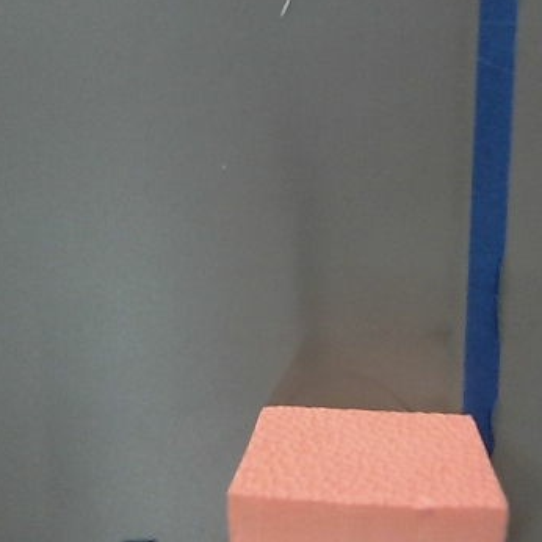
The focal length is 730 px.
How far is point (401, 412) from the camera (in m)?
0.205
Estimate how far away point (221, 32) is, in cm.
18.9
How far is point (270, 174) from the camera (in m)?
0.195
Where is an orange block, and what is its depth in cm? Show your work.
Position in the image: (368, 514)
Edge pixels: (231, 537), (505, 537)
Span in pixels = 505 - 231 = 274 px
Actual span ~ 5.6 cm
Depth = focal length * actual span / span in pixels = 730 * 5.6 / 274 = 14.9 cm
